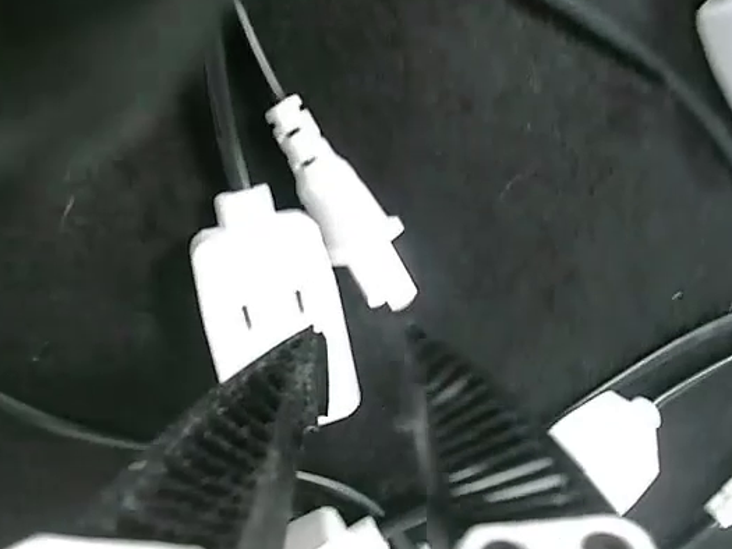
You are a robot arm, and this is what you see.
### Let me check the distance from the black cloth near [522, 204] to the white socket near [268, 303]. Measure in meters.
0.076

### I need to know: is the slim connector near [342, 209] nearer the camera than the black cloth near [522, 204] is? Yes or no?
yes

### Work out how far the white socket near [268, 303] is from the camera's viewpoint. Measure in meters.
0.145

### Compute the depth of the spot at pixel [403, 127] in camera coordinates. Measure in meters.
0.158

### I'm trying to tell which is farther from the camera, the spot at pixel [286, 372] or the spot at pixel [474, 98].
spot at pixel [474, 98]

